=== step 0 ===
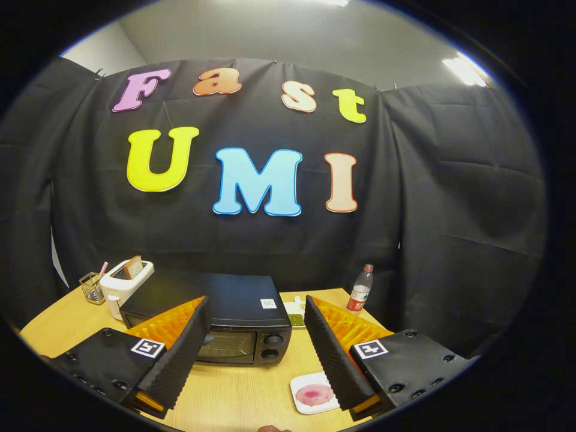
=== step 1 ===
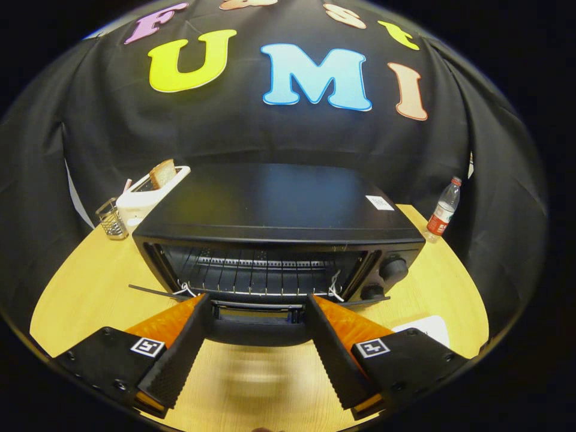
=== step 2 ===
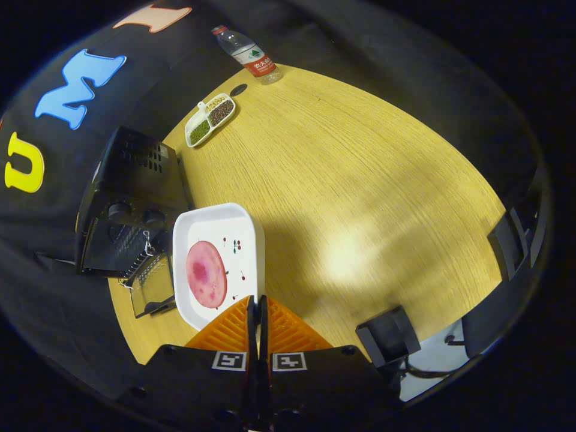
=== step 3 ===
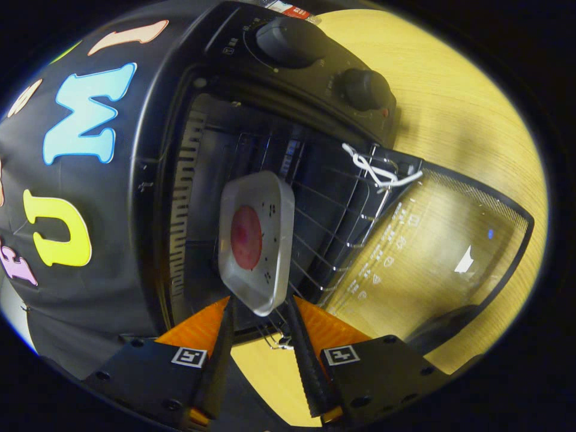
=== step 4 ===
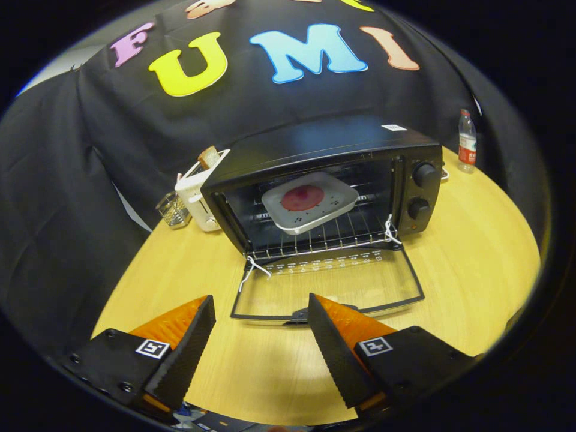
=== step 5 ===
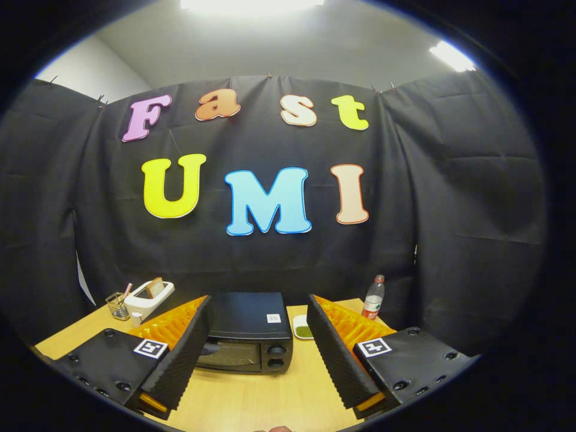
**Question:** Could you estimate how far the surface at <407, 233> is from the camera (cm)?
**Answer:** around 85.4 centimetres

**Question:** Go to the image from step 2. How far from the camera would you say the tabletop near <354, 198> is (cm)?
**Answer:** around 20.1 centimetres

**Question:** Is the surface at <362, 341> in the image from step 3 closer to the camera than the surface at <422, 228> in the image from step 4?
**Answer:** yes

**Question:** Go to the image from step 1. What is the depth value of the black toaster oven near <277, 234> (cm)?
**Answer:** around 17.5 centimetres

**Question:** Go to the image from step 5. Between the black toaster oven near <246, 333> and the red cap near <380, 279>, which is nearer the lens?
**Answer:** the black toaster oven

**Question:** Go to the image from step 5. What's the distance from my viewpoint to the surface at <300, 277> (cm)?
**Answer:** around 82.9 centimetres

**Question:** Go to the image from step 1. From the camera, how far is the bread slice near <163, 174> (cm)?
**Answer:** around 34.3 centimetres

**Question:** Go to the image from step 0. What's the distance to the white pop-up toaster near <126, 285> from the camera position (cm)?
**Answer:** around 32.4 centimetres

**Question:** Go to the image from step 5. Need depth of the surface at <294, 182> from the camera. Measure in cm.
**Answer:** around 82.8 centimetres

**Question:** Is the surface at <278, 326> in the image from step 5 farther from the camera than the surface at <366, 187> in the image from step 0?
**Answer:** no

